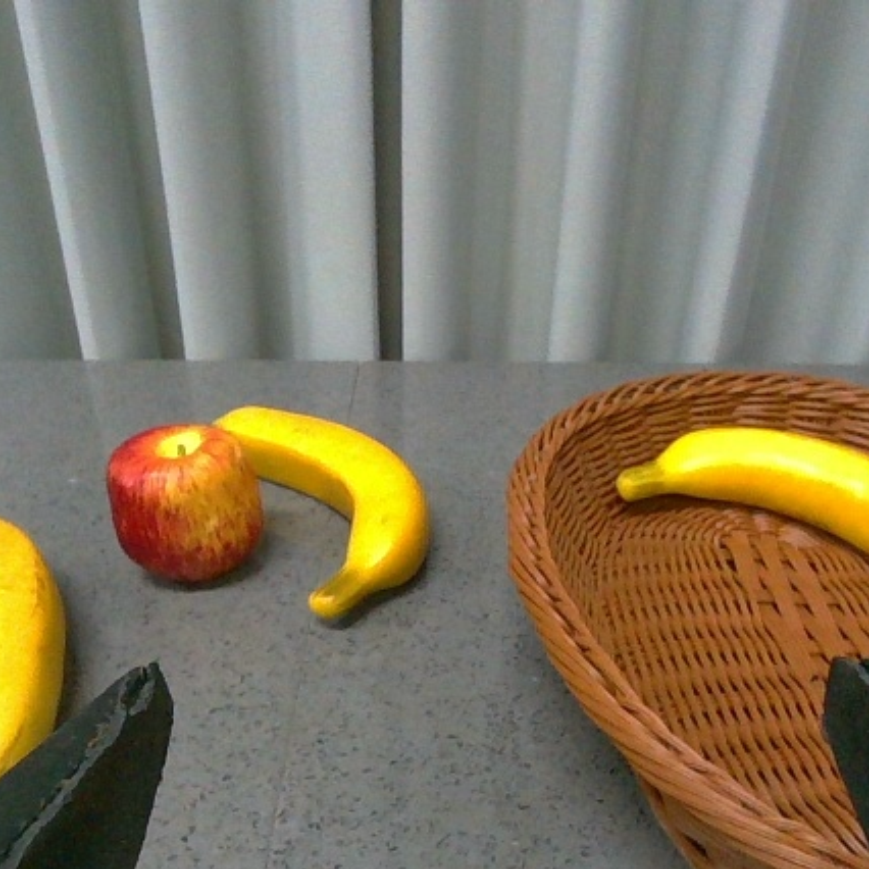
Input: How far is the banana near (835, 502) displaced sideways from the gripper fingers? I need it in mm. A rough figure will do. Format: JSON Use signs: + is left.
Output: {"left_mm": -191}
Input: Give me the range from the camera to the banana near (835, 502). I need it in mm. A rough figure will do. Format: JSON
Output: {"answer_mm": 377}
